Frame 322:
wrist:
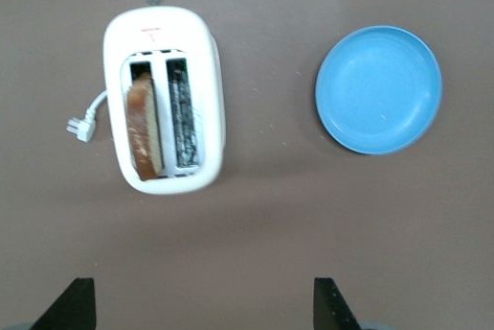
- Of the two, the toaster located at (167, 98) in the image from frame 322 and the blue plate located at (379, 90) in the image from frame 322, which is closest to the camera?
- the toaster
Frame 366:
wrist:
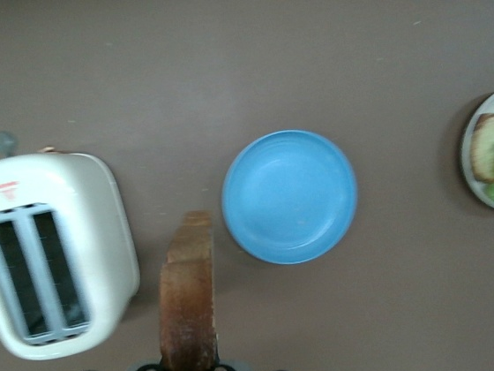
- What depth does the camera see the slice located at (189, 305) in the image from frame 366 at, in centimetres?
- 12.2 centimeters
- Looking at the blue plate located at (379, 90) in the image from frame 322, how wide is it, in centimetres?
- 20.1 centimeters
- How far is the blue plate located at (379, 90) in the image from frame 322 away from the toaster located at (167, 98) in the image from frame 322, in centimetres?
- 35.3 centimeters
